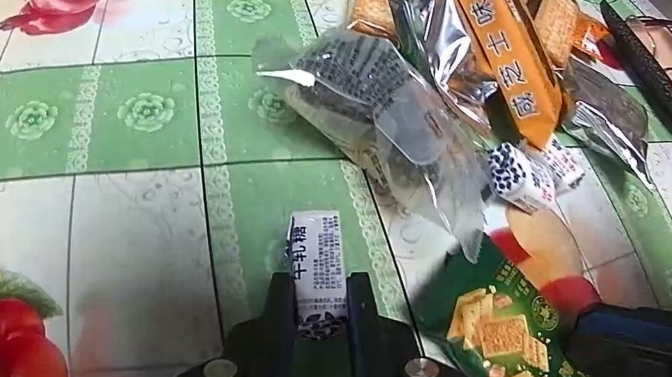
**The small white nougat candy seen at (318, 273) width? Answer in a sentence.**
Width-wise, the small white nougat candy seen at (318, 273) comes in at 1.4 cm.

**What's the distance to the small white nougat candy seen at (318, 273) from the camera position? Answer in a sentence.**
Along the camera's viewing axis, the small white nougat candy seen at (318, 273) is 11.8 cm out.

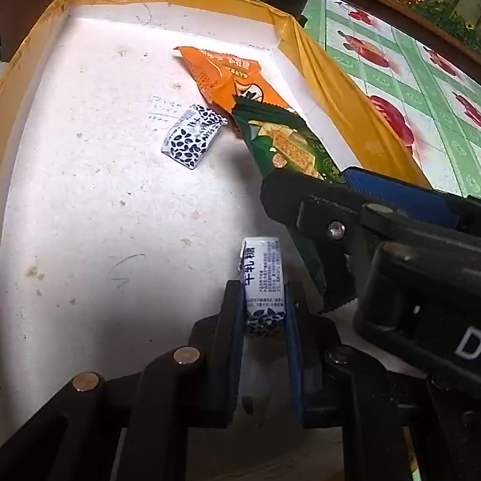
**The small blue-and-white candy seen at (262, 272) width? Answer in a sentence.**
Width-wise, the small blue-and-white candy seen at (262, 272) comes in at 1.4 cm.

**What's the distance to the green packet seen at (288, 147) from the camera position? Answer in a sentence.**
Along the camera's viewing axis, the green packet seen at (288, 147) is 13.7 cm out.

